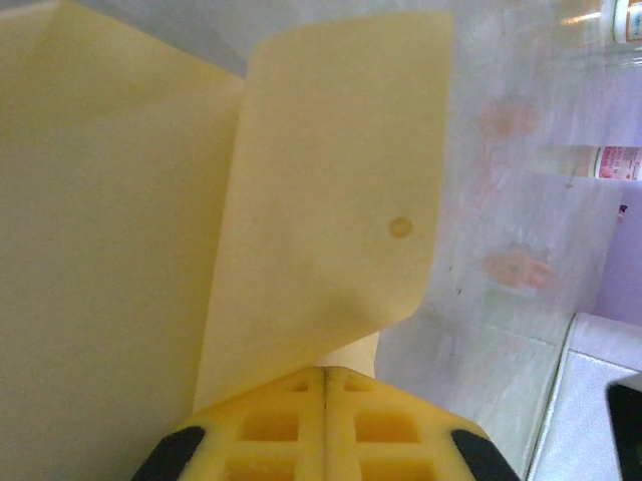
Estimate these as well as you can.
Prompt: Which one is more distant from the lens: point (560,121) or the paper near (331,180)?
Response: point (560,121)

Prompt: please estimate depth for point (225,420)
Response: 7 cm

Prompt: So how far away from us is point (525,86) in this picture?
Response: 17 cm

Prompt: Report the point-to-point distance between point (637,273) and the paper near (331,180).
Response: 67 cm

Prompt: What's the range from the camera to point (578,25)?
Response: 21 cm

Prompt: Which has the larger depth value, point (554,22) or point (637,273)?
Response: point (637,273)

Prompt: Quick one: depth of point (211,268)?
Response: 7 cm

